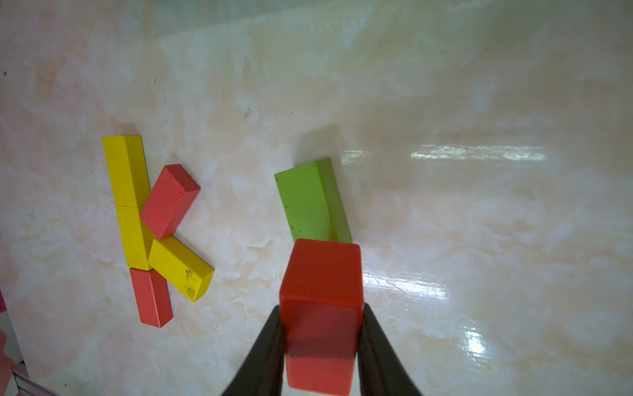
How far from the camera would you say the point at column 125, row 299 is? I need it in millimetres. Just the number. 267
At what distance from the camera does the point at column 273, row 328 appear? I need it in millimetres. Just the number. 80
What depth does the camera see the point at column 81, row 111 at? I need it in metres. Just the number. 0.231
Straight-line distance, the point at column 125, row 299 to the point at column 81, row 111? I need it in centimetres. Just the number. 20.4
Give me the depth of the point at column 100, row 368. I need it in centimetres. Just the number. 31.8
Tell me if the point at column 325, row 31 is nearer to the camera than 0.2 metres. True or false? True.
